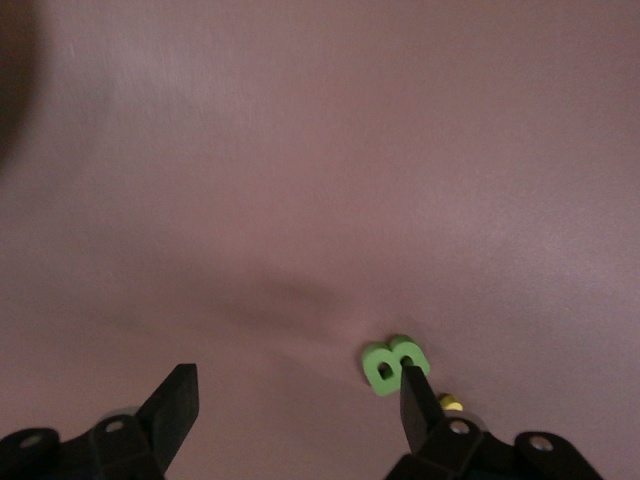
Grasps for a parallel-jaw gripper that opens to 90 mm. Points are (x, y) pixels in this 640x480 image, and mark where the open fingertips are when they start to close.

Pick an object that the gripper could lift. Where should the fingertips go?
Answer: [[354, 381], [429, 338]]

